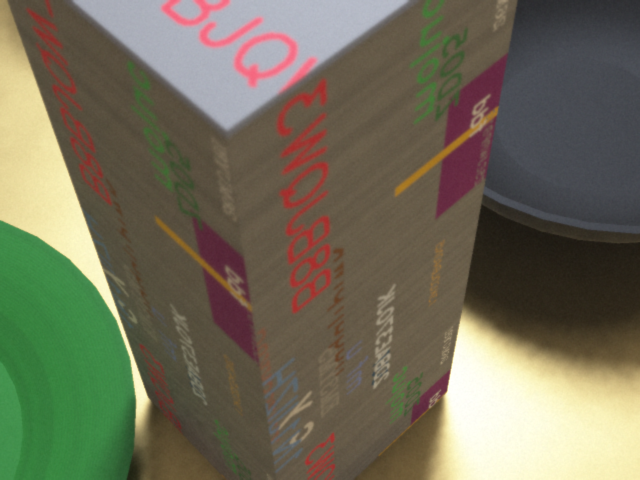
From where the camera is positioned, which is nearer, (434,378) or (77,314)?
(434,378)

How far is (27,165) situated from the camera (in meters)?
0.441

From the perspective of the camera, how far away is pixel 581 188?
42.4cm

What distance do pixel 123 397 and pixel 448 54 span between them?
0.197 m

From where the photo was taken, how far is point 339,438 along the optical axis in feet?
1.054

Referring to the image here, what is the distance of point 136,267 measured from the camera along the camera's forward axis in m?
0.277

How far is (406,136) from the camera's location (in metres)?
0.226

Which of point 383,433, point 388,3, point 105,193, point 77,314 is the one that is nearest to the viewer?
point 388,3

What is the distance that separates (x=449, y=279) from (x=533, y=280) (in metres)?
0.110

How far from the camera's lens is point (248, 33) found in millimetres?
190

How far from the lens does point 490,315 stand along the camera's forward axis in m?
0.396

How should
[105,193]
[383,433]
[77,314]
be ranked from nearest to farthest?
[105,193] → [383,433] → [77,314]

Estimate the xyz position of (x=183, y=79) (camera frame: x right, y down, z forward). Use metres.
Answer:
(-0.024, -0.028, 0.184)

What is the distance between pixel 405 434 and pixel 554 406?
0.054 m

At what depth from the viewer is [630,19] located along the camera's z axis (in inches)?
18.31

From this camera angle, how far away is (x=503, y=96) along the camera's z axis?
45.2 centimetres

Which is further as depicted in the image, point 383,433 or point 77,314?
point 77,314

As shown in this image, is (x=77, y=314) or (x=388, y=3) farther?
(x=77, y=314)

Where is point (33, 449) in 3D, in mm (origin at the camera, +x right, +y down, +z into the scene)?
(-98, 72, 364)

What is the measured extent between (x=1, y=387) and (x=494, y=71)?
0.746ft

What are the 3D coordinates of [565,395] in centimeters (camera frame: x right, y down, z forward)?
(8.7, 5.5, 37.7)

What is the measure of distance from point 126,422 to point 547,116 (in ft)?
0.706
